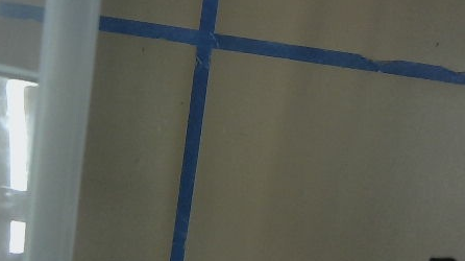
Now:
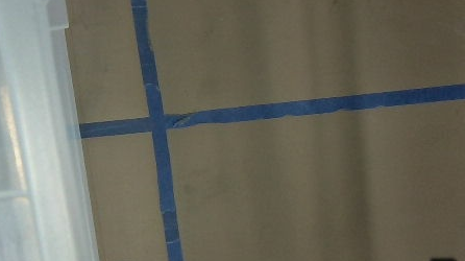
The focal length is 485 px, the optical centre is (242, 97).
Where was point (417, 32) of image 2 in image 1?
out of view
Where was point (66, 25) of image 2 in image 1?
out of view
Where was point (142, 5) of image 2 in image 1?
out of view
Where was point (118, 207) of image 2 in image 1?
out of view
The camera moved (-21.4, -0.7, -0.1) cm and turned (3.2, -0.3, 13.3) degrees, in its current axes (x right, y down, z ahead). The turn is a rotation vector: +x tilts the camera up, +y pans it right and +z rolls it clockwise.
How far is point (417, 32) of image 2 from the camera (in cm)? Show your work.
Match in image 1: out of view, so can't triangulate
Depth: about 31.9 cm
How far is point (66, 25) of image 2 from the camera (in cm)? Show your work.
Match in image 1: out of view, so can't triangulate
Depth: about 31.8 cm
